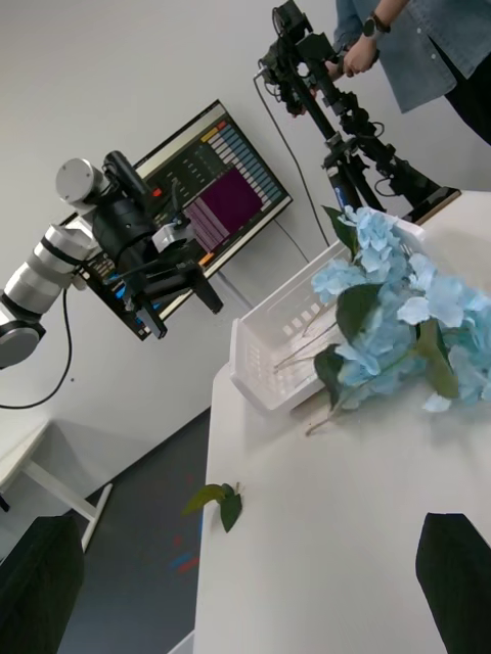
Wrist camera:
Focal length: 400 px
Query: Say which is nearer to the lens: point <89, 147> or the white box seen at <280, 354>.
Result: the white box seen at <280, 354>
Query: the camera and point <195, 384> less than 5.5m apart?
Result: yes
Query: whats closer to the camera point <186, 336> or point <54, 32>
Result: point <54, 32>
